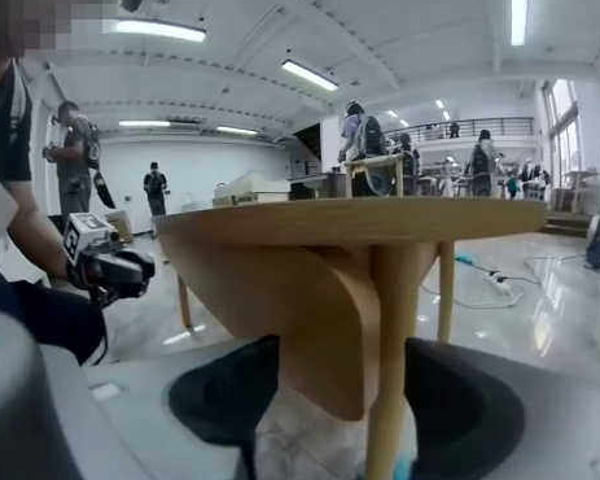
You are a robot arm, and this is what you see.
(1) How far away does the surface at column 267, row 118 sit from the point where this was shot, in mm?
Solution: ~5223 mm
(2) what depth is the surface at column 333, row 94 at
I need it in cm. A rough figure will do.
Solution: ~395 cm
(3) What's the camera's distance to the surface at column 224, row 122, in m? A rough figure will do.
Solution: ~4.91 m
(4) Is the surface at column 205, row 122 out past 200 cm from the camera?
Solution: yes
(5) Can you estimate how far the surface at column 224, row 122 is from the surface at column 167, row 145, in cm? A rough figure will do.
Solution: ~185 cm
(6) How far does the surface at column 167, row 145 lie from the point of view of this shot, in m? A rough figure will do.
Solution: ~5.05 m
